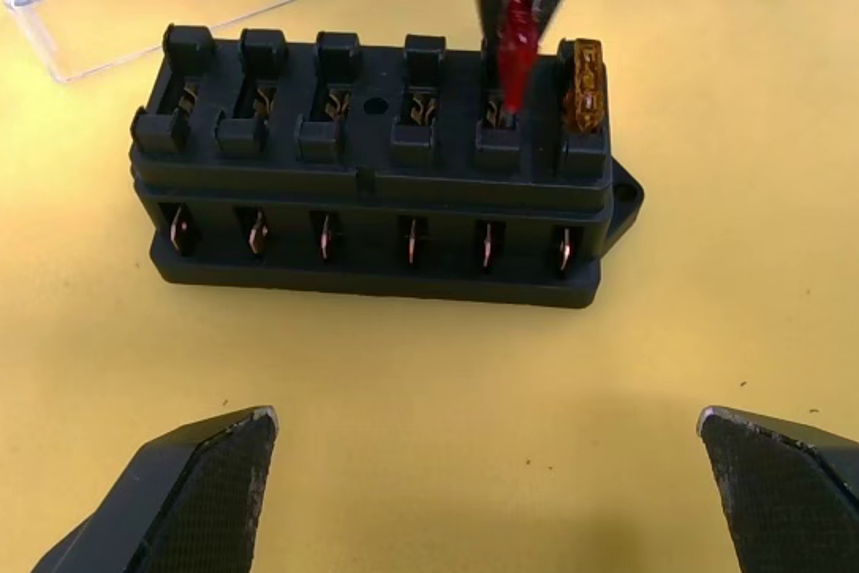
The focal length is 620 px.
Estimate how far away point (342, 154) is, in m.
0.109
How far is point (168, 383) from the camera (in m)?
0.122
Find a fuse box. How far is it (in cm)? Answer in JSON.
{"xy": [383, 176], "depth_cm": 10.7}
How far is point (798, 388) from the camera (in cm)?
11.7
